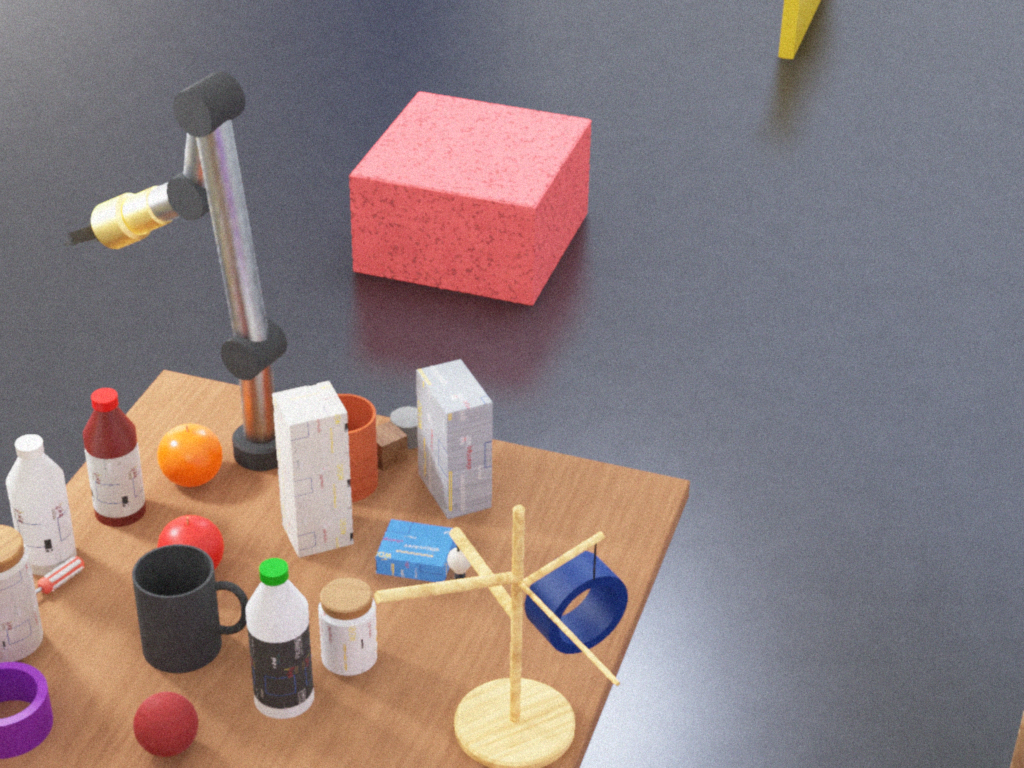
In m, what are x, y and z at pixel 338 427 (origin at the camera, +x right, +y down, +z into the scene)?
(-0.200, 0.050, 2.128)

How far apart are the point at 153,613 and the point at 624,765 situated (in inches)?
41.18

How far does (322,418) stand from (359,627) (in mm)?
253

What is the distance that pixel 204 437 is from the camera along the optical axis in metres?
2.29

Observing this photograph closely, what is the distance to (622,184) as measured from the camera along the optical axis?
4292 millimetres

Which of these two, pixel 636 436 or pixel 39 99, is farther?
pixel 39 99

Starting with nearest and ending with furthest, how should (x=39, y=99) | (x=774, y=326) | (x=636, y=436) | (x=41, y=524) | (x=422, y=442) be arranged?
(x=41, y=524) → (x=422, y=442) → (x=636, y=436) → (x=774, y=326) → (x=39, y=99)

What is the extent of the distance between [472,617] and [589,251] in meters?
2.00

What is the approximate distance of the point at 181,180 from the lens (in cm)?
218.7

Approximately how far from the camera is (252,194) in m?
4.23

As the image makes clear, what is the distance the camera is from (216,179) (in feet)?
7.00

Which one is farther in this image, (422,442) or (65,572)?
(422,442)

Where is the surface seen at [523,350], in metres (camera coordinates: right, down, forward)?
(0.023, -0.068, 3.732)

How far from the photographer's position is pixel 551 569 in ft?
6.18

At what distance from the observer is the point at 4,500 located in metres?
3.32

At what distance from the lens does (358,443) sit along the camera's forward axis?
2254mm

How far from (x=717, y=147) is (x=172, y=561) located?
2.65 meters
